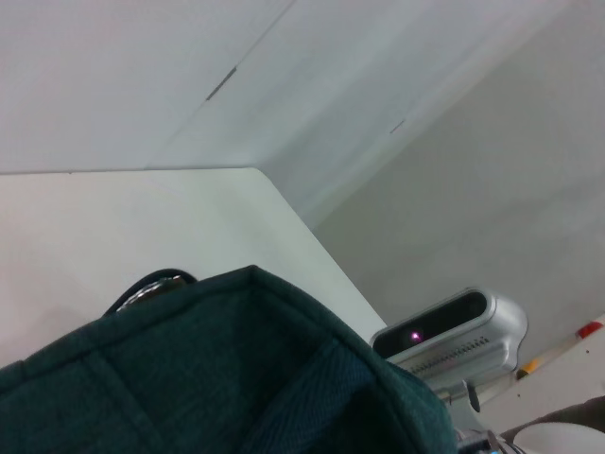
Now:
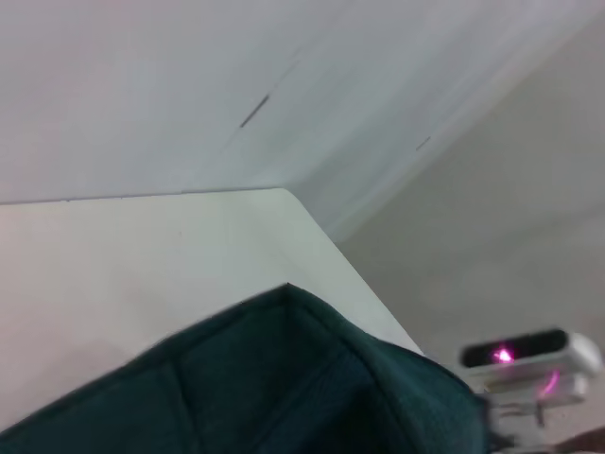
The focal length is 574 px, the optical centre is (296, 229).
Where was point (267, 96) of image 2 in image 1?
[235, 67]
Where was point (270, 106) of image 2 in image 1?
[238, 78]
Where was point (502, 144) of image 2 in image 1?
[476, 129]
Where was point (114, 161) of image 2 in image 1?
[68, 131]
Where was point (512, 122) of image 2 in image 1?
[486, 107]
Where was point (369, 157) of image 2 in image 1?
[342, 139]
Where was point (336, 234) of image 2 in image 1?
[309, 218]
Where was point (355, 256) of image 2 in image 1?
[329, 241]
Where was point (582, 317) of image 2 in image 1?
[551, 302]
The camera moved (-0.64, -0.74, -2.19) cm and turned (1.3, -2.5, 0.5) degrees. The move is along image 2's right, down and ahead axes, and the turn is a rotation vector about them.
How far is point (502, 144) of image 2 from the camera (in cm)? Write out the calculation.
In image 1: (476, 129)
Lens distortion: small
With the camera's turn undone = (476, 129) rotated by (-1.3, 2.5, -0.5) degrees = (502, 139)
Parallax in y = 139 − 144 = -5 px, too small to triangulate
Estimated depth ≈ 154.1 cm
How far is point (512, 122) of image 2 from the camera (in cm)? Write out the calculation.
In image 1: (486, 107)
Lens distortion: small
With the camera's turn undone = (486, 107) rotated by (-1.3, 2.5, -0.5) degrees = (512, 117)
Parallax in y = 117 − 122 = -5 px, too small to triangulate
Estimated depth ≈ 152.6 cm
